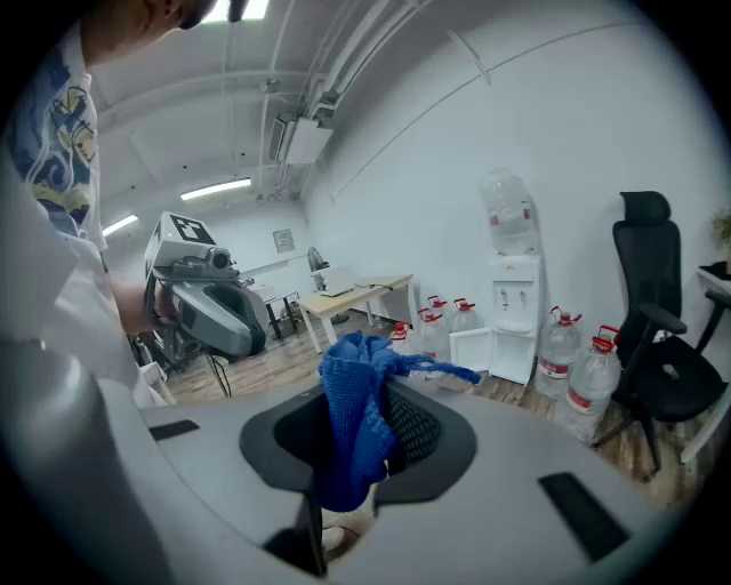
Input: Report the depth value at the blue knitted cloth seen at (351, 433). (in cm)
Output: Depth: 7.6cm.
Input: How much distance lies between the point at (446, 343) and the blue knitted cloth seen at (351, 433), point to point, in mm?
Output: Around 1417mm, point to point.
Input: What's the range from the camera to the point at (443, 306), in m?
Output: It's 1.537m away.
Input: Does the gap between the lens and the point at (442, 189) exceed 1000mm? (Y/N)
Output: Y.
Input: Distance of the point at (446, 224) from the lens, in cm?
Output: About 144.2cm from the camera.
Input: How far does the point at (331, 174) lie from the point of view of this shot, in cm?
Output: 283.0cm or so.
